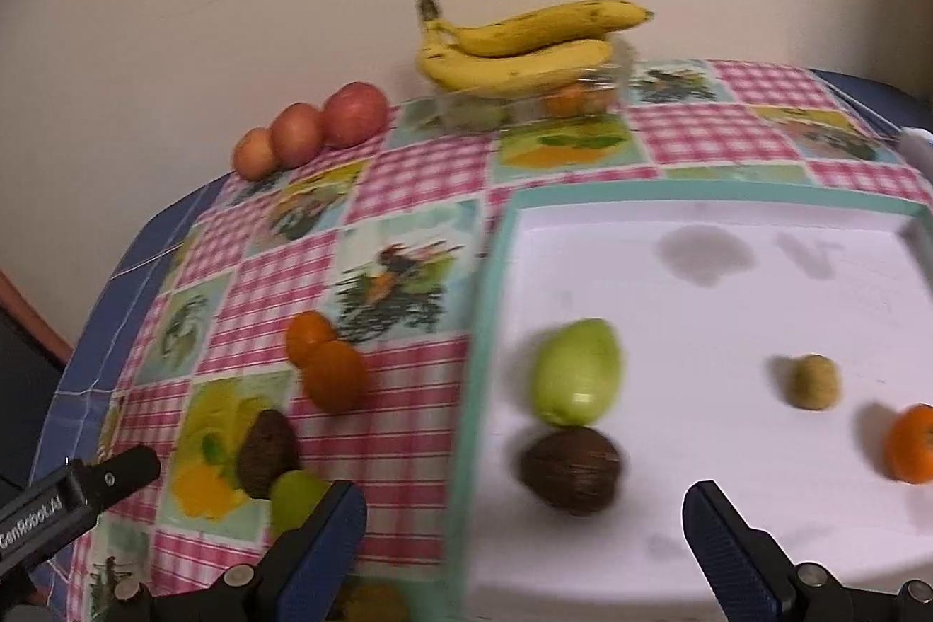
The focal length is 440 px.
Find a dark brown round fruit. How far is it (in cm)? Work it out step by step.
Location: (571, 469)
Edges: (559, 511), (580, 427)
Apparent span = √((580 - 559)² + (511 - 427)²) = 87 px
Real span ≈ 3.3 cm
Distance from the camera = focal length × real span / apparent span = 440 × 3.3 / 87 = 16.7 cm
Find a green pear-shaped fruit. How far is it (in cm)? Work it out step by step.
Location: (577, 370)
Edges: (576, 321), (576, 427)
Apparent span = 427 - 321 = 106 px
Real span ≈ 4.4 cm
Distance from the camera = focal length × real span / apparent span = 440 × 4.4 / 106 = 18.3 cm
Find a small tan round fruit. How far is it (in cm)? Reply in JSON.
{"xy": [375, 607], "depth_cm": 15.1}
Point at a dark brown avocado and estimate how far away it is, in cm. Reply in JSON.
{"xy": [266, 451], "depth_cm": 19.5}
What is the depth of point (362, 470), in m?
0.21
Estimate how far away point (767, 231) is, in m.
0.23
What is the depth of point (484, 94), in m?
0.30
